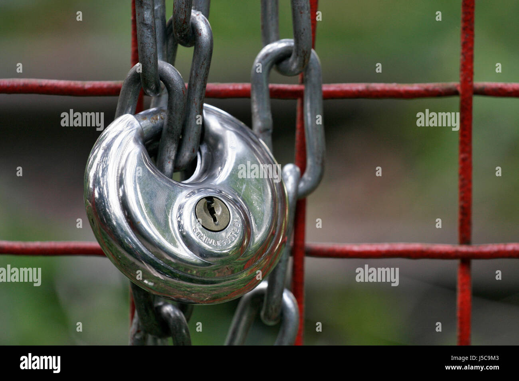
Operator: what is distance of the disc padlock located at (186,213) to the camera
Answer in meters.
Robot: 0.25 m
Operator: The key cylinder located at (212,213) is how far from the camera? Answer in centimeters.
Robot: 25 cm
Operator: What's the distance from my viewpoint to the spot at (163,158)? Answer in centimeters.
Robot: 26 cm
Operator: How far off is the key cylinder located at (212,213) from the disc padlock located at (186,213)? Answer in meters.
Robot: 0.01 m
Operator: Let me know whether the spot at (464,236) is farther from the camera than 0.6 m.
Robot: No
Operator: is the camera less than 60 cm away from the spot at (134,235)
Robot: Yes
